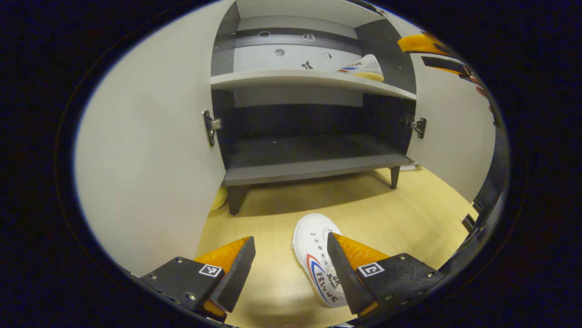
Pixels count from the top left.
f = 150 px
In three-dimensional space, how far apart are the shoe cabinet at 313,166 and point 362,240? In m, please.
0.216 m.
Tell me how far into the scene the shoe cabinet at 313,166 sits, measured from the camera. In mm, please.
295 mm.
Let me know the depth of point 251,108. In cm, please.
45.8 cm.
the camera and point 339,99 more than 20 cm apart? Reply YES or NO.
YES.
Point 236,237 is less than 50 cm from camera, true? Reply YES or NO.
YES.
